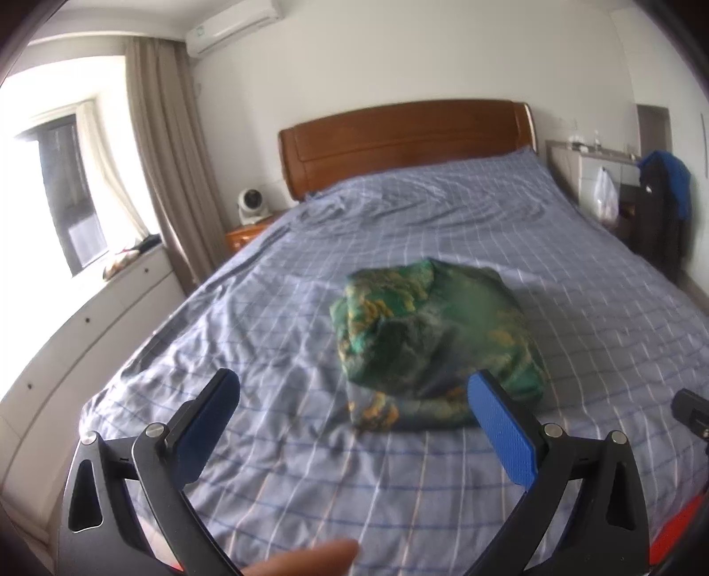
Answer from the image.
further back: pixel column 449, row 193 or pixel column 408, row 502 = Pixel column 449, row 193.
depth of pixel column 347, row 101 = 66 inches.
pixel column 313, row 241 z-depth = 42 inches.
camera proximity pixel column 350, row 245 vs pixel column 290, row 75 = Pixel column 350, row 245.
